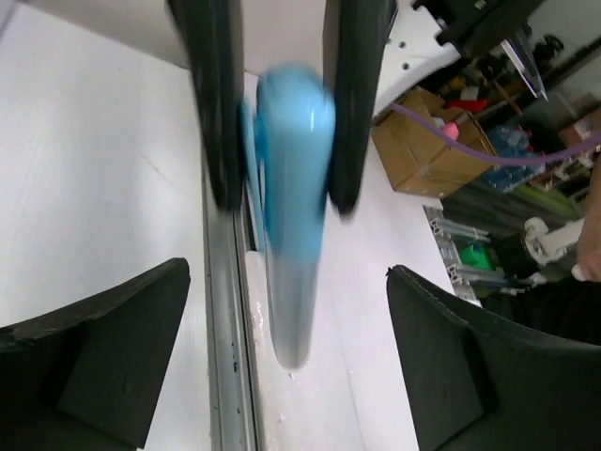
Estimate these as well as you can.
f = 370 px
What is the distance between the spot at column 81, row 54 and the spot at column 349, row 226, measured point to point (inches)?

Around 19.9 in.

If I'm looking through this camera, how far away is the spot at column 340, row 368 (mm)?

Around 521 mm.

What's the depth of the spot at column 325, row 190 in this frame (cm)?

Around 8.1 cm.

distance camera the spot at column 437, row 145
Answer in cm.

Around 75.6 cm.

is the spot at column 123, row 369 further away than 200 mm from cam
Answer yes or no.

No.

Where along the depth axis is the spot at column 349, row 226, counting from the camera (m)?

Around 0.693 m.

